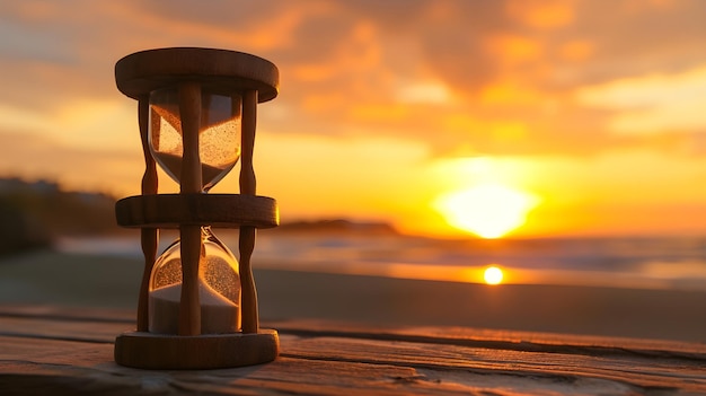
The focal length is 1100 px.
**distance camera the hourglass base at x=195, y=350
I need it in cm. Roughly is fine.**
49

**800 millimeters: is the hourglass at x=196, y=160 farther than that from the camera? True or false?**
False

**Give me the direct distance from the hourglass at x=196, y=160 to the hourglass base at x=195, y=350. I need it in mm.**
89

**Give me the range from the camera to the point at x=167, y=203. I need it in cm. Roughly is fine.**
50

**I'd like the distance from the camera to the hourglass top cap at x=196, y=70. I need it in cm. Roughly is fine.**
51

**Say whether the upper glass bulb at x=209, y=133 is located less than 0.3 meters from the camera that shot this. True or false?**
False

